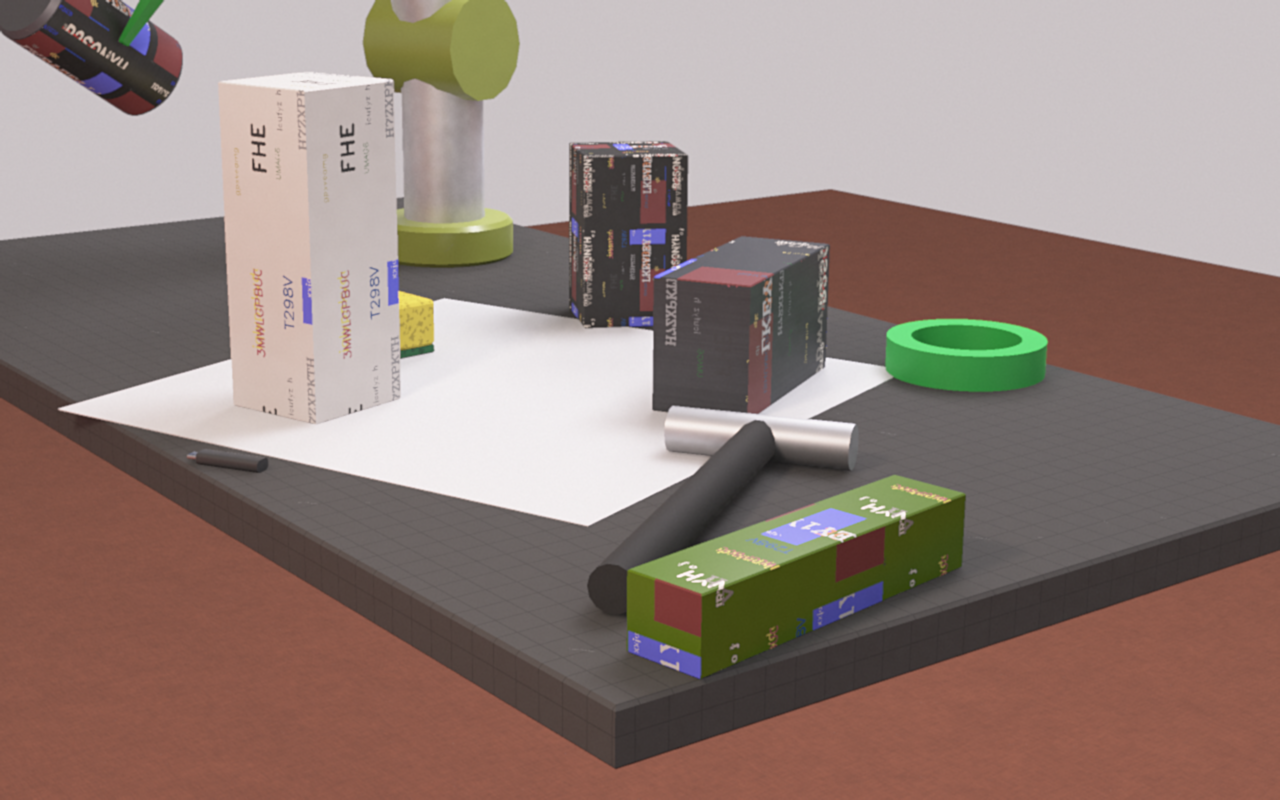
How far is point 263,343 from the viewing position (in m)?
1.215

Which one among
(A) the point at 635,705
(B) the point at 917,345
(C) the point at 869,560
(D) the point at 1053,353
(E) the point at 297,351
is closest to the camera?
(A) the point at 635,705

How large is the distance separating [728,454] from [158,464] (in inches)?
13.61

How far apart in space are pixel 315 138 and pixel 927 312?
4.455 meters

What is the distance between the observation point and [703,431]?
1135 millimetres

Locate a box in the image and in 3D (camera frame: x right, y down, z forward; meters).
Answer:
[311, 243], at (-0.198, -0.094, 1.174)

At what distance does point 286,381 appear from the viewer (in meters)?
1.210

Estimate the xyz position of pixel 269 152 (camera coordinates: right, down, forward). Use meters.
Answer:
(-0.223, -0.149, 1.176)

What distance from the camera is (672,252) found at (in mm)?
1456

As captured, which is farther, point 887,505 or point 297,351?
point 297,351

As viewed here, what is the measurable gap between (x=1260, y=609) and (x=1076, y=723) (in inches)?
24.47

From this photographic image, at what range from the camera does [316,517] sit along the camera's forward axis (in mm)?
1035

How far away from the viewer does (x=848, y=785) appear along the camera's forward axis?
8.743 feet

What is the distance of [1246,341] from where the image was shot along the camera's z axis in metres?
5.199

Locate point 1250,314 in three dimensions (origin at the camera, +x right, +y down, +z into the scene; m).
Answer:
(1.726, -0.242, 5.515)

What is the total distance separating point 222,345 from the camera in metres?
1.401

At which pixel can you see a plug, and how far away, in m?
[230, 460], 1.112 m

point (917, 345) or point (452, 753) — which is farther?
point (452, 753)

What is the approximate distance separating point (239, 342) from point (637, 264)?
0.343m
